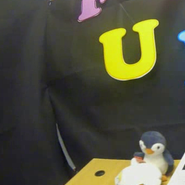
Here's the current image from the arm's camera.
(1) How far is the white plush seen at (138,176) from where the picture was taken? Use inches. A rough figure will do.
Solution: Maybe 21 in.
(2) In this picture, how far from the camera is the penguin plush seen at (155,149)? Use inches. A rough figure will do.
Solution: I'd say 23 in.
(3) What's the range from the camera to the spot at (183,161)? Use inches. A rough figure will do.
Solution: 22 in or so.
